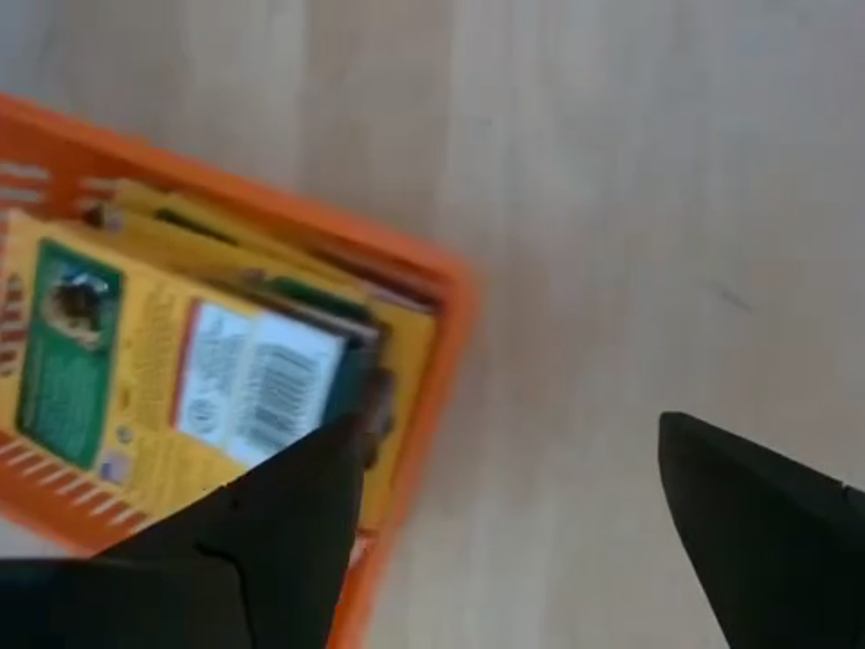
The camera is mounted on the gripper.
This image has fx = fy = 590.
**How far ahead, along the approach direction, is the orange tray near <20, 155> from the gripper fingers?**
Approx. 7.8 cm

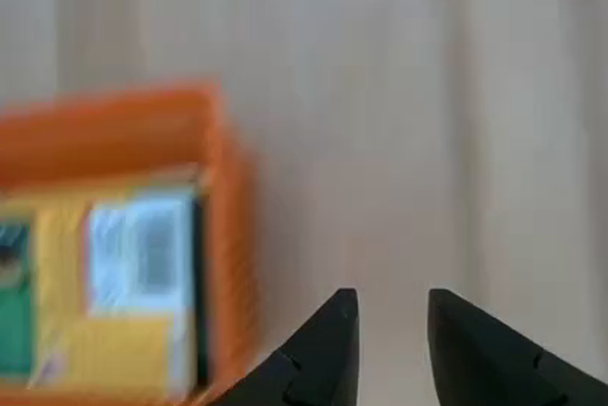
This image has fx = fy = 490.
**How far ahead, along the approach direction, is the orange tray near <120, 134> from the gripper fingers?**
Approx. 7.9 cm

